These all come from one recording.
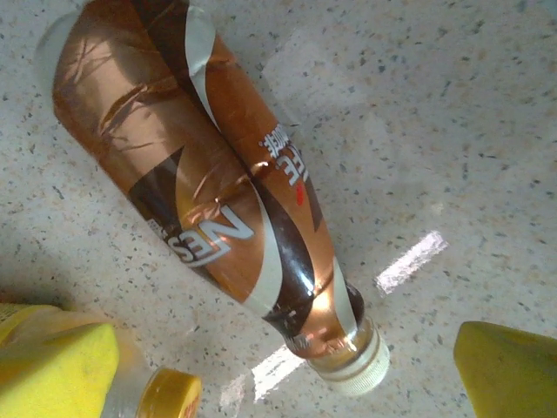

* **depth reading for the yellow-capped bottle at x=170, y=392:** 14.5 centimetres
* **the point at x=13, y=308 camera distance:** 16.0 centimetres
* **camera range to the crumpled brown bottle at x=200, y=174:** 9.6 centimetres
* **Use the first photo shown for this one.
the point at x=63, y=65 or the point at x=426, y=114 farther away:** The point at x=426, y=114
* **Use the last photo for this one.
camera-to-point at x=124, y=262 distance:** 17.5 centimetres
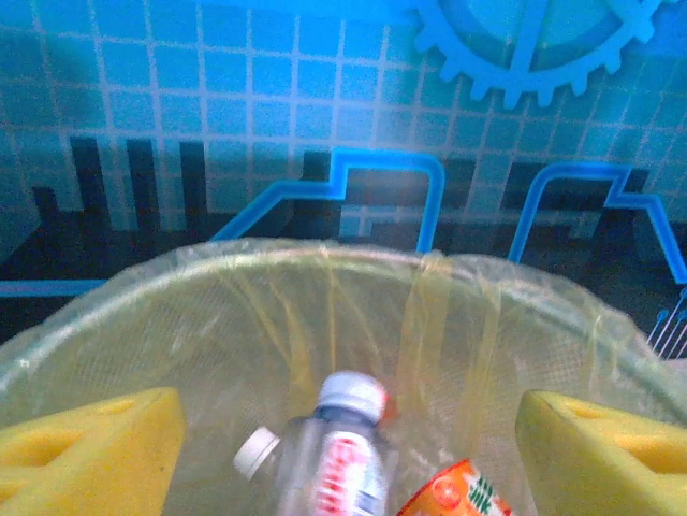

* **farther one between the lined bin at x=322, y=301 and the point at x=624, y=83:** The point at x=624, y=83
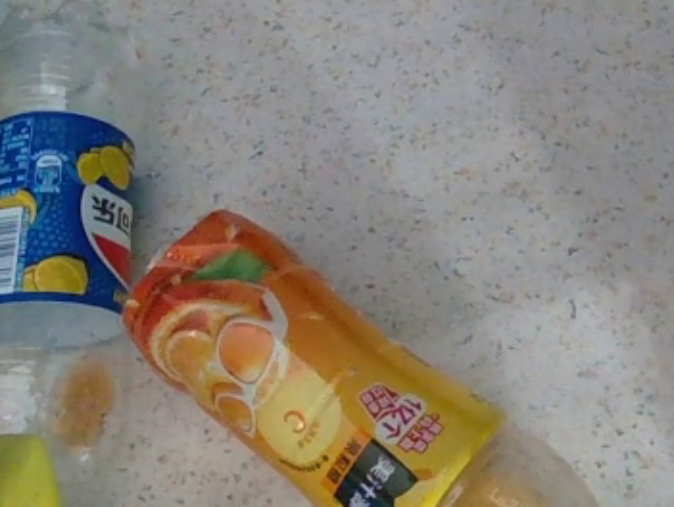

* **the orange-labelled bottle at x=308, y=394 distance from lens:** 23.5 centimetres
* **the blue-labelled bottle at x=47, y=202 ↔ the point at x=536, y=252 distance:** 18.6 centimetres
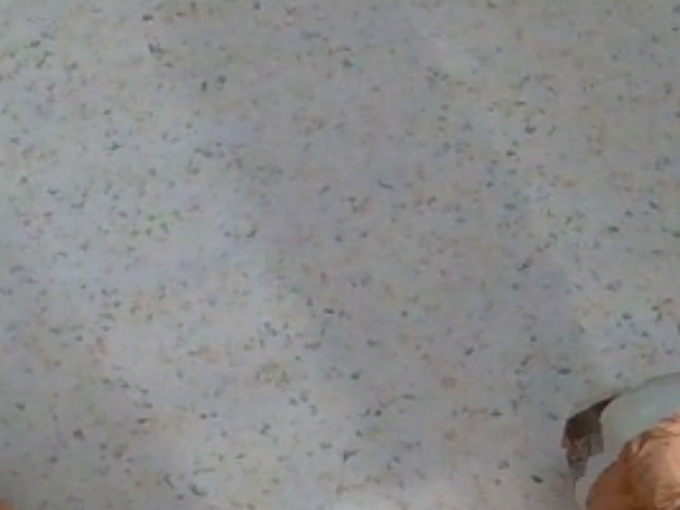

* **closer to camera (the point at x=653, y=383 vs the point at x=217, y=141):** The point at x=653, y=383
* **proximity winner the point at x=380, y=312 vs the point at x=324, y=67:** The point at x=380, y=312
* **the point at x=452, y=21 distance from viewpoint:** 38.2 centimetres
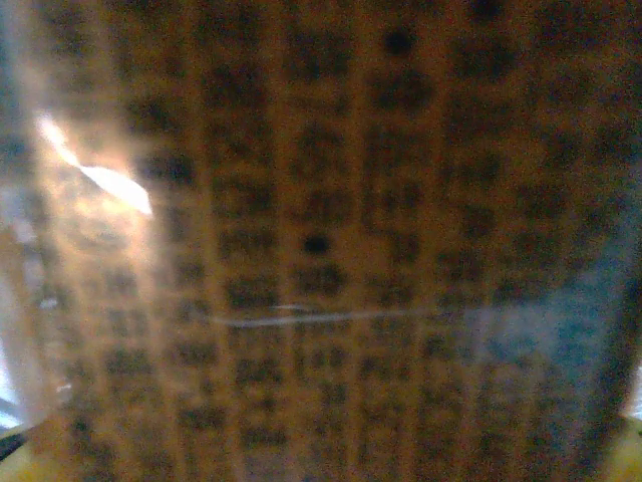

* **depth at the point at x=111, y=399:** 4.4 centimetres
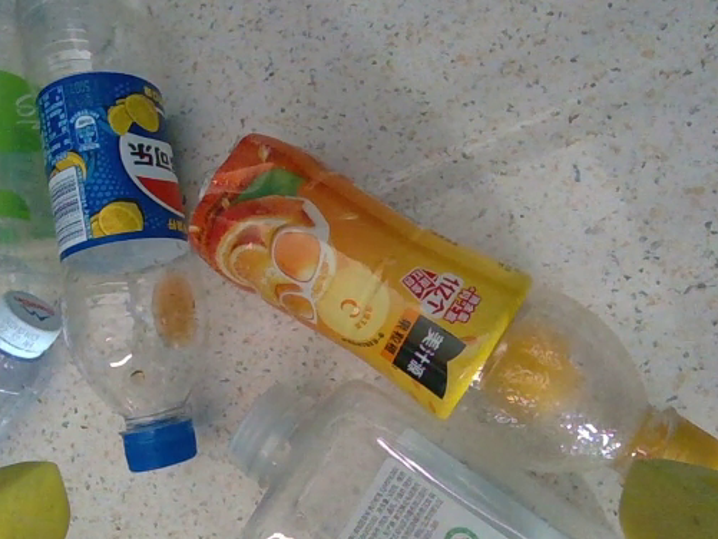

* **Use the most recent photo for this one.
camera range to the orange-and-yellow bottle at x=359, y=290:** 19.8 centimetres
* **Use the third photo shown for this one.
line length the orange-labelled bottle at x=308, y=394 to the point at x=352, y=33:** 19.0 centimetres
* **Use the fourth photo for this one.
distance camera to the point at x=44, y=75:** 36.6 centimetres
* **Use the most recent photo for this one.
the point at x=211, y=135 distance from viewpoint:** 28.4 centimetres
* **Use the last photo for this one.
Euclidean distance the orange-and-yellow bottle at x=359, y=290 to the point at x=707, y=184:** 14.9 centimetres
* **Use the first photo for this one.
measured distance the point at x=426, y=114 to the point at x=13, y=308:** 20.7 centimetres
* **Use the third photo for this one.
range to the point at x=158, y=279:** 26.0 centimetres
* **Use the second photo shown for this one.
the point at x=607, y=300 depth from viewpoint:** 55.1 centimetres
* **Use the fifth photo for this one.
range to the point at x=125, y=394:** 4.4 centimetres
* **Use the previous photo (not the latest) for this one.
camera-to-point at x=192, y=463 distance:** 4.5 centimetres
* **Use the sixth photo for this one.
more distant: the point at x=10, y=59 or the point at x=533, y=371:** The point at x=10, y=59
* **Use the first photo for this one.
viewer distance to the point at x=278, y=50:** 14.1 centimetres
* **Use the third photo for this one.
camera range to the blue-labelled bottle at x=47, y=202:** 28.4 centimetres
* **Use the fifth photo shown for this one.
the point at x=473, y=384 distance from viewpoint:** 4.5 centimetres
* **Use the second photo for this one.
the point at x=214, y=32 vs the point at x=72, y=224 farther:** The point at x=72, y=224
